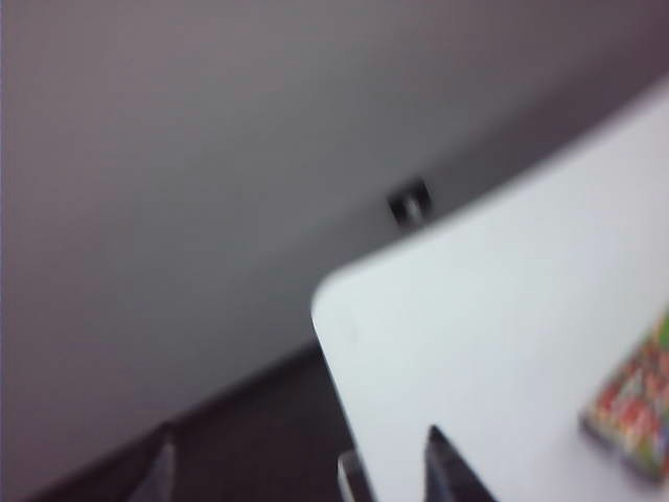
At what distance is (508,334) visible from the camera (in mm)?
477

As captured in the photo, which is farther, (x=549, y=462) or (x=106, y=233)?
(x=106, y=233)

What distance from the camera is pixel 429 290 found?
54.0 centimetres

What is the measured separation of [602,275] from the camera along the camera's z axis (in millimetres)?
471

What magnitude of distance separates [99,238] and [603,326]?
30.58 inches

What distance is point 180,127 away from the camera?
29.06 inches

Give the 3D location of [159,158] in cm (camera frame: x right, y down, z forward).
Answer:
(-29.5, -15.0, 76.4)

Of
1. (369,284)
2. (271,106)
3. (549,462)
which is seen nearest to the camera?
(549,462)

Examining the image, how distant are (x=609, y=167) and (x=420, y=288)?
0.246m

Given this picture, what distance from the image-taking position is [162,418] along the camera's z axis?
1339mm

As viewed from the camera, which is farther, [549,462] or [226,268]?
[226,268]

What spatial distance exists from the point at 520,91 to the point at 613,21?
8.13 inches

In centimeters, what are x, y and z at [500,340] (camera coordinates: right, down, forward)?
(15.7, 8.8, 47.6)

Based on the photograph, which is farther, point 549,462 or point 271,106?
point 271,106

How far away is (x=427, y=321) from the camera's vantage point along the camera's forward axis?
1.709 feet

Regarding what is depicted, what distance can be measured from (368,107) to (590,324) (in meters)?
0.543

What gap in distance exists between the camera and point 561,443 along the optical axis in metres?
0.407

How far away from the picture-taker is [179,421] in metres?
1.368

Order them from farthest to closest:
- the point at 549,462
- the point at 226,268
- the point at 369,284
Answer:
1. the point at 226,268
2. the point at 369,284
3. the point at 549,462

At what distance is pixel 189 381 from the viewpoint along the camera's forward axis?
1256 millimetres

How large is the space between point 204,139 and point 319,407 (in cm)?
81.4

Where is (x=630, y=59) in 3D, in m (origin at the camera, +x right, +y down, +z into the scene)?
(0.599, -0.402, 0.991)

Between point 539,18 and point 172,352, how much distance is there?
1.042 meters
